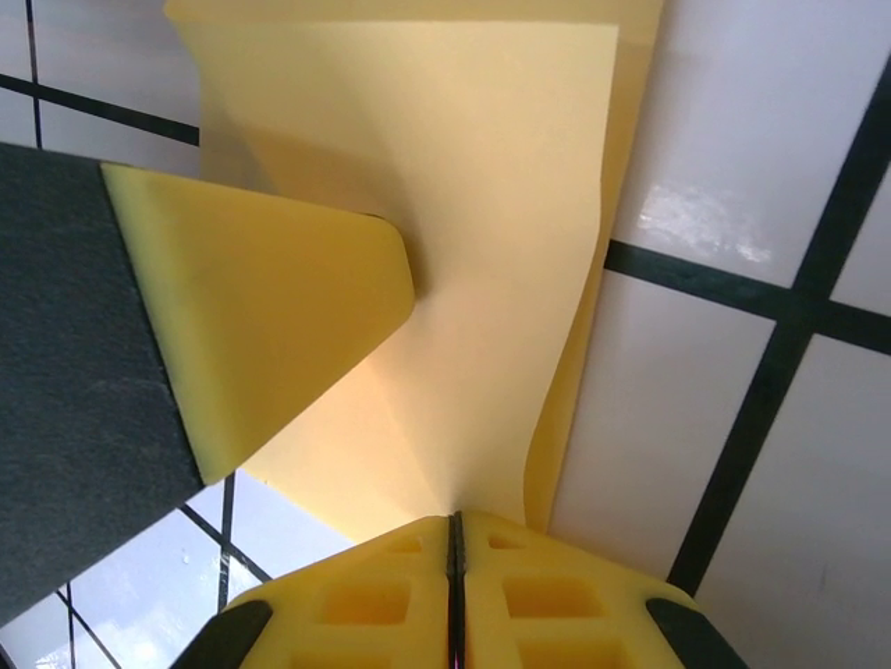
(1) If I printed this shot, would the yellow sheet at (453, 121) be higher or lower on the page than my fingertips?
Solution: In the shot, the yellow sheet at (453, 121) appears higher than the fingertips.
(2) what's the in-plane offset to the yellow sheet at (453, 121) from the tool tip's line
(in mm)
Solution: About 1mm left and 65mm up.
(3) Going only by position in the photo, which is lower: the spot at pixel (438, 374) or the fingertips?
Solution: In the photo, the fingertips appear lower than the spot at pixel (438, 374).
